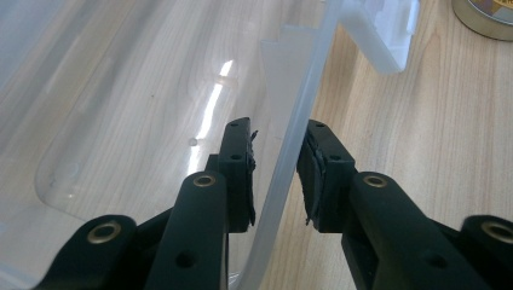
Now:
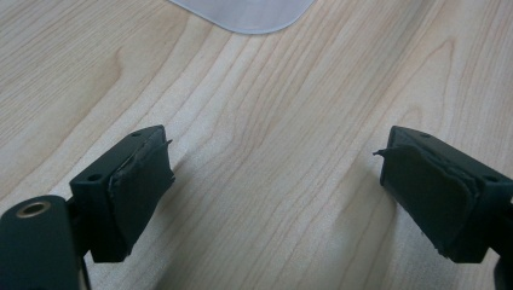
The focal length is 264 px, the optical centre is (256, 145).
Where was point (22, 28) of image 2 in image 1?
out of view
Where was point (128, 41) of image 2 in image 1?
out of view
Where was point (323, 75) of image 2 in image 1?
out of view
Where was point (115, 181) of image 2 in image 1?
on the gripper
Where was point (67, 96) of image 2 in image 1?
out of view
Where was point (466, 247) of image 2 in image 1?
on the gripper
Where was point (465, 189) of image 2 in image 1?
on the gripper
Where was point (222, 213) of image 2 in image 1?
out of view
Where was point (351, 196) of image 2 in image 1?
out of view
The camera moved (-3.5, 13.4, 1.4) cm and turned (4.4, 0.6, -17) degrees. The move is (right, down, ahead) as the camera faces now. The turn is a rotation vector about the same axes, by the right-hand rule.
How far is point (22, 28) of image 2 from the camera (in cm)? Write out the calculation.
Same point in image 1: out of view, so can't triangulate
Depth by eye ≈ 13.3 cm
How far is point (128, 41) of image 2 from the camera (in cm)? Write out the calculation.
Same point in image 1: out of view, so can't triangulate
Depth by eye ≈ 12.9 cm
